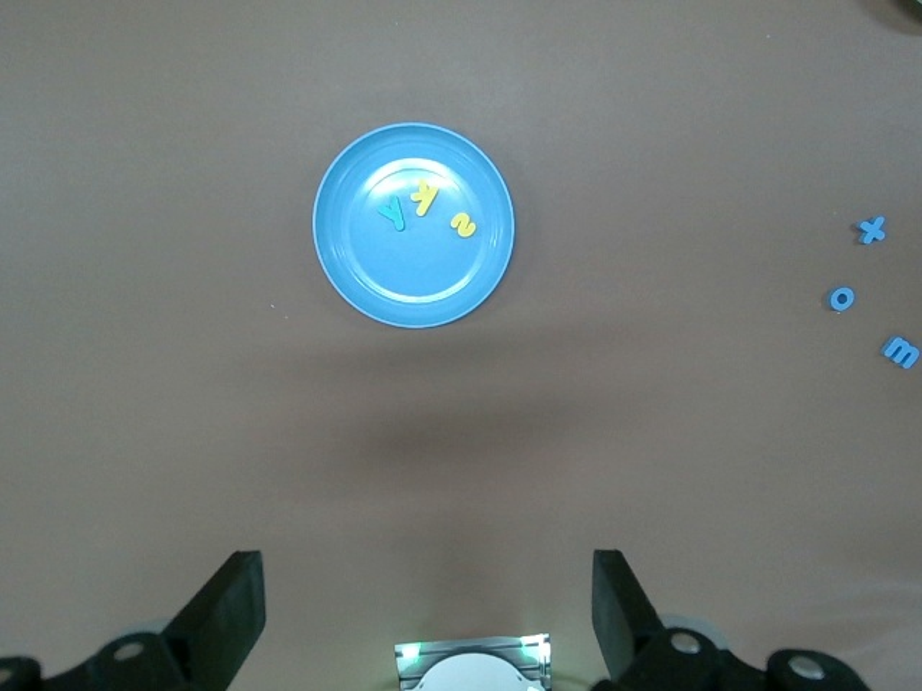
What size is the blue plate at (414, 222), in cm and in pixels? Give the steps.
Physical size ≈ 19.7 cm
Edges: (341, 153), (485, 297)
Size in the image = √((485 - 341)² + (297 - 153)²) = 204 px
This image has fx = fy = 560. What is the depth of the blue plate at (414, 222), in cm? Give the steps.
Distance = focal length × physical size / size in the image = 560 × 19.7 / 204 = 54.1 cm
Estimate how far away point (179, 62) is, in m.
0.527
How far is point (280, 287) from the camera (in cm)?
58.1
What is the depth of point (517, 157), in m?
0.556
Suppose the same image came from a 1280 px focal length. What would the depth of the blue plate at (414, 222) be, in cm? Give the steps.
Distance = focal length × physical size / size in the image = 1280 × 19.7 / 204 = 123.6 cm
